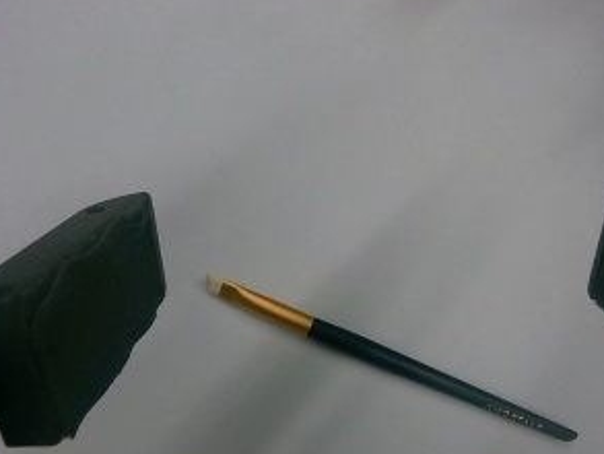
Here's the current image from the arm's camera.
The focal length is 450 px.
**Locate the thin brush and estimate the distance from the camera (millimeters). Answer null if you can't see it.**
(x=378, y=353), 165 mm

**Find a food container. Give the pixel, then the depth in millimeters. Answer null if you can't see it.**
null

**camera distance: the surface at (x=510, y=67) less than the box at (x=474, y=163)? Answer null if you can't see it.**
null

